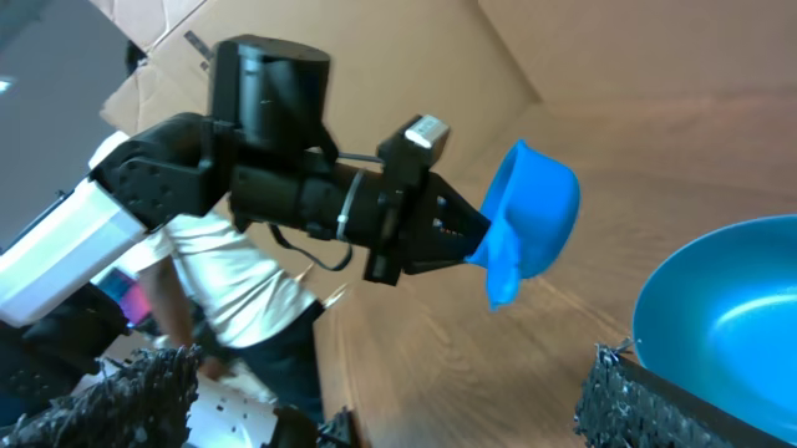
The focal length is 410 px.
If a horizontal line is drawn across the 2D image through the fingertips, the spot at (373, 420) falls below it.
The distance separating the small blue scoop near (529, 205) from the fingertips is 18.3 centimeters.
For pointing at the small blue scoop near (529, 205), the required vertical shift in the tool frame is down.
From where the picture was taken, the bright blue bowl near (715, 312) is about 33.1 centimeters away.
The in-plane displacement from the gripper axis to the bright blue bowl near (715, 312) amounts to 26.4 centimeters right and 13.5 centimeters down.
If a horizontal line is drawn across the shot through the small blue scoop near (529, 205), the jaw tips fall below it.
